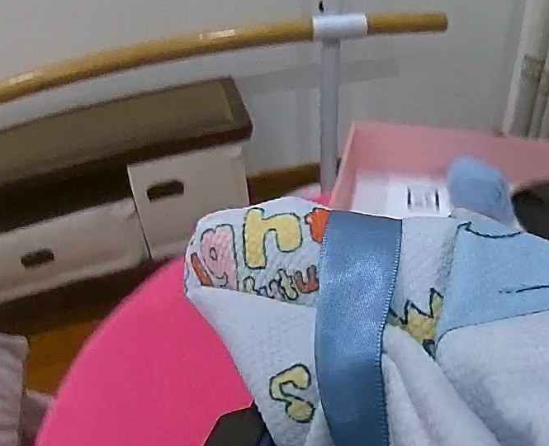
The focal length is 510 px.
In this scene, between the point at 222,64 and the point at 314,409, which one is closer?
the point at 314,409

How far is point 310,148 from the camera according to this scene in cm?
186.2

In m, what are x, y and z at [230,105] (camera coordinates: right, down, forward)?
(-0.137, -0.336, 1.481)

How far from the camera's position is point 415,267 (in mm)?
88

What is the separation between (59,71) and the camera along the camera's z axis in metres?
1.174

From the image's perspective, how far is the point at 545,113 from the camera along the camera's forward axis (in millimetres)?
1540

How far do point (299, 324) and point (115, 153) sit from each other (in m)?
1.315

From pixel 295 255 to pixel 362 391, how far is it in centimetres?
3.3

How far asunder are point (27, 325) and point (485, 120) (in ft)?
6.168

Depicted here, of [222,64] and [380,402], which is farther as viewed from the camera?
[222,64]

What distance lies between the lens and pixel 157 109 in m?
1.497

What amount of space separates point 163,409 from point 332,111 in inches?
48.95

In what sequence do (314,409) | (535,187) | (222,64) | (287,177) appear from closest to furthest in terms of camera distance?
(314,409), (535,187), (222,64), (287,177)

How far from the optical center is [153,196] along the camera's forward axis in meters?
1.415

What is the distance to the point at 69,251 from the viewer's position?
56.39 inches

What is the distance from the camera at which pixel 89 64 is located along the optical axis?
119.5 centimetres

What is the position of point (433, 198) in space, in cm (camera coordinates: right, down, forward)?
(16.7, -2.6, 52.9)
